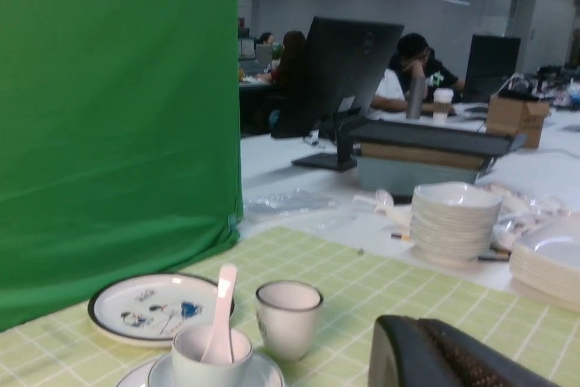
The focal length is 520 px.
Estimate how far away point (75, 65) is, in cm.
64.8
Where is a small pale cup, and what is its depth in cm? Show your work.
Position in the image: (288, 299)
Endpoints: (289, 281), (289, 360)
Size in pixels = 360 - 281 = 79 px
Real size ~ 9.2 cm
Distance from the camera = focal length * real size / size in pixels = 520 * 9.2 / 79 = 60.6 cm
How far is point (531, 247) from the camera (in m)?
0.830
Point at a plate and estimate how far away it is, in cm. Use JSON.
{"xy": [143, 306], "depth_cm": 70.5}
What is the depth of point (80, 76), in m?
0.659
